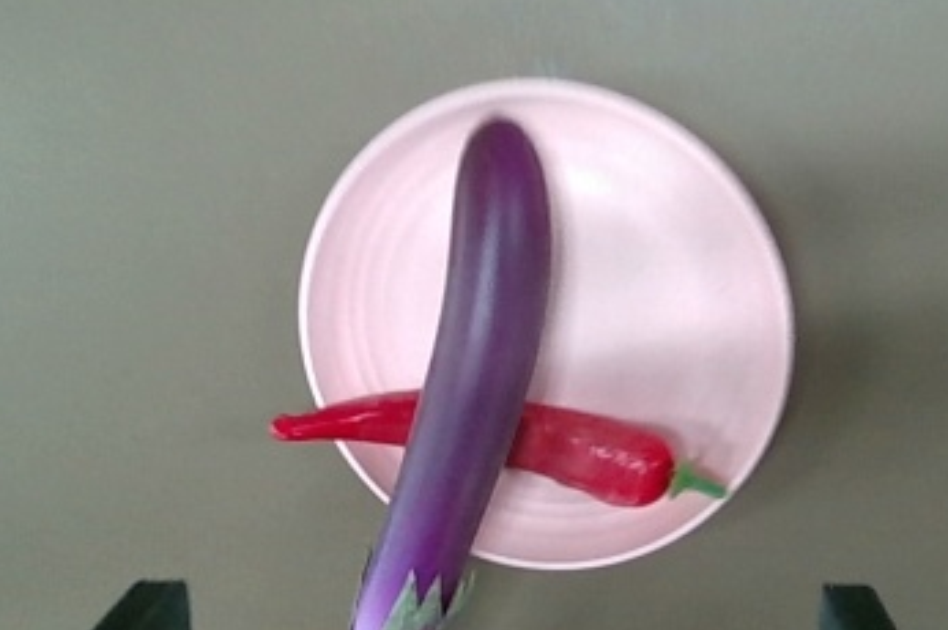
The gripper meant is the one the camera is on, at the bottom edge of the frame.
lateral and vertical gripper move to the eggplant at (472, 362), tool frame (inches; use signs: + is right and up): -1, -1
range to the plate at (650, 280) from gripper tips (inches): 11
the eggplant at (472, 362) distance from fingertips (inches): 11
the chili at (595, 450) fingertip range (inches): 11
